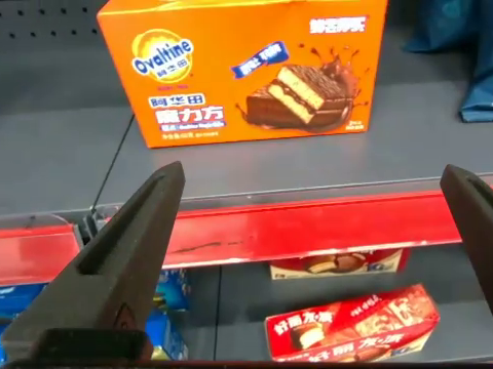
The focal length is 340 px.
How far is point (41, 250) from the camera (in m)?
0.218
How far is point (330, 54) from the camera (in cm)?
22.0
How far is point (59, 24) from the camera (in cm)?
41.9
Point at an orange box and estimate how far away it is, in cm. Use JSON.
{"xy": [243, 70], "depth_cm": 22.3}
